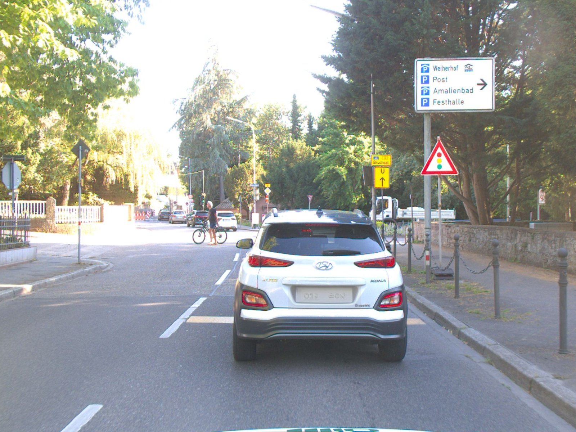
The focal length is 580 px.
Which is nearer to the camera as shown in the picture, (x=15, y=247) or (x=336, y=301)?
(x=336, y=301)

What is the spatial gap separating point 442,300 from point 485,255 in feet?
28.4

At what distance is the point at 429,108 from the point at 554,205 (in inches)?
778

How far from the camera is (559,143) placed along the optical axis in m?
13.3

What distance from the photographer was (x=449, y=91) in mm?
13573

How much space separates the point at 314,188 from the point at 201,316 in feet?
170

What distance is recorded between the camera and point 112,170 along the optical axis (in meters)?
37.8

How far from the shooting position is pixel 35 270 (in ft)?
48.1

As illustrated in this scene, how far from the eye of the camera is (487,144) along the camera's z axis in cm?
2143

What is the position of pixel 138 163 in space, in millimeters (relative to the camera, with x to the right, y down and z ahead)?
(-8067, -2675, 31585)

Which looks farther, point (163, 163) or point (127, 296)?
point (163, 163)

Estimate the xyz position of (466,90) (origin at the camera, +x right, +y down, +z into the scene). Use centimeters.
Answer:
(419, -280, 1356)

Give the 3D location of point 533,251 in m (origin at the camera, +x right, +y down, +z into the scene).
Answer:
(6.21, 0.86, 14.56)

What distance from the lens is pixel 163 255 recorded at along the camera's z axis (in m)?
20.4

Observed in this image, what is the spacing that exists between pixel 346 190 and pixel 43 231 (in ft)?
110

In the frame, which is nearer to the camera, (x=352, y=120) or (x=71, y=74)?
(x=71, y=74)

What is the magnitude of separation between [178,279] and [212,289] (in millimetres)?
2311

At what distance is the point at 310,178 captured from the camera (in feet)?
193

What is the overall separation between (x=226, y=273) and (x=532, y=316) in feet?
27.1

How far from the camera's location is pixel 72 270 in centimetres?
1475

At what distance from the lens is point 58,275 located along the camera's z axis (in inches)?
542

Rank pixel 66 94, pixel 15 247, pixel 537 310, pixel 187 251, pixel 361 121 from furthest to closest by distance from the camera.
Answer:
1. pixel 361 121
2. pixel 187 251
3. pixel 66 94
4. pixel 15 247
5. pixel 537 310

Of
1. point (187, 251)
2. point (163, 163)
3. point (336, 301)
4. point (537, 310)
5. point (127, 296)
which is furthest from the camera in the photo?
point (163, 163)
